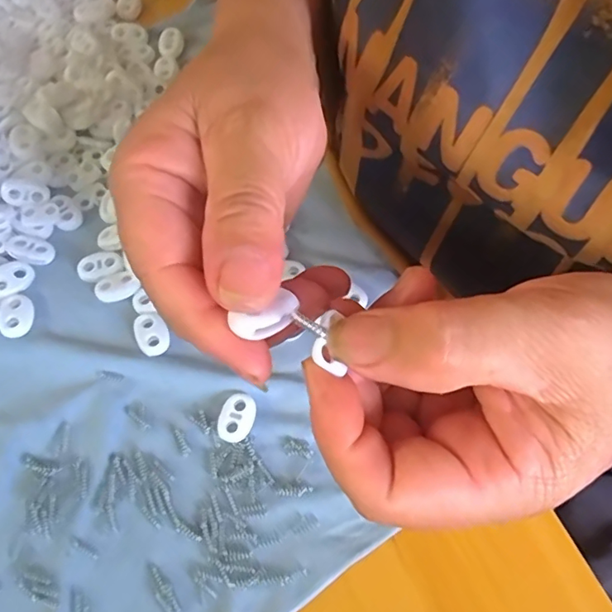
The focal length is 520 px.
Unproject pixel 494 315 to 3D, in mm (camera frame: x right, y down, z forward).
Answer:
(47, 2, 129)

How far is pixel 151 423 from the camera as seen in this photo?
9.34 inches

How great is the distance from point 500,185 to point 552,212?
2.1 cm

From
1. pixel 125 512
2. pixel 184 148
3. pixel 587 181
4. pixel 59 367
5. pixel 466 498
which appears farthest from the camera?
pixel 59 367

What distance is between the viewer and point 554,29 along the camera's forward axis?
0.178 meters

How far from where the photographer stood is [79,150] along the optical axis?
29.5cm

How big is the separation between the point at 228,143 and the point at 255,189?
0.018 meters

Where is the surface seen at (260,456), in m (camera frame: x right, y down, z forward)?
(-0.020, 0.067, 0.232)

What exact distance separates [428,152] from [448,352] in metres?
0.109

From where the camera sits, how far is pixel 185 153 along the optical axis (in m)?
0.156

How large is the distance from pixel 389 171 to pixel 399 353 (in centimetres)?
13.2

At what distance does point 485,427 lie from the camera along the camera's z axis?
0.139m

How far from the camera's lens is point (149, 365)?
247mm

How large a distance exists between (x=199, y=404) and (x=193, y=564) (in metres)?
0.066

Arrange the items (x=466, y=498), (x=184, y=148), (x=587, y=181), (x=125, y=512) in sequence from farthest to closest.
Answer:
1. (x=125, y=512)
2. (x=587, y=181)
3. (x=184, y=148)
4. (x=466, y=498)

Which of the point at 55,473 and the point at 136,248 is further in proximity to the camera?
the point at 55,473

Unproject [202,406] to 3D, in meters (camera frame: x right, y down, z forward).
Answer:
(-0.048, 0.046, 0.241)

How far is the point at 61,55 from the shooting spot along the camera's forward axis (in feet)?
1.002

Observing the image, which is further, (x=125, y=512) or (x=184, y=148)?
(x=125, y=512)

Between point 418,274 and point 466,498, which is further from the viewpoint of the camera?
point 418,274

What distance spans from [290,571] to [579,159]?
195 millimetres

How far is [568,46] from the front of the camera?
0.583ft

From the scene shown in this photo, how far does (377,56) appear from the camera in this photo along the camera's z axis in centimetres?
20.5
